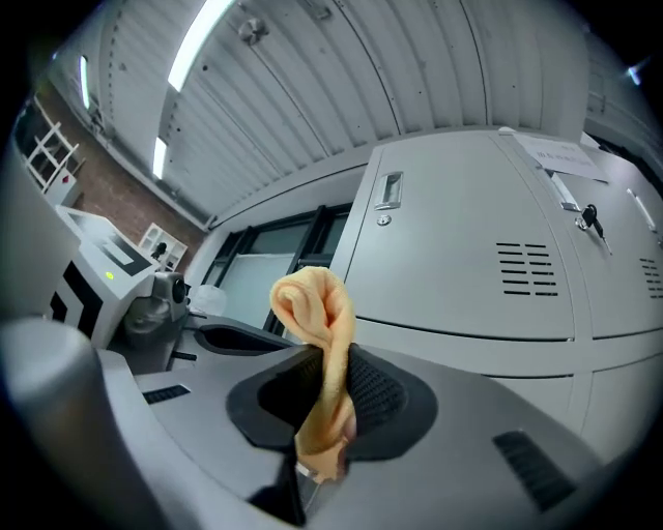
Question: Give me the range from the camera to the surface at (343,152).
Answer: 140.6 cm

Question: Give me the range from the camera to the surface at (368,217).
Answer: 24.1 cm

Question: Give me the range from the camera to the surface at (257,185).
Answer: 215.4 cm

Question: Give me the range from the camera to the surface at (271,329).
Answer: 121.4 cm

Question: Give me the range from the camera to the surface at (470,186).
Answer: 17.3 cm

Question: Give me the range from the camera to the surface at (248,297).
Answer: 172.1 cm

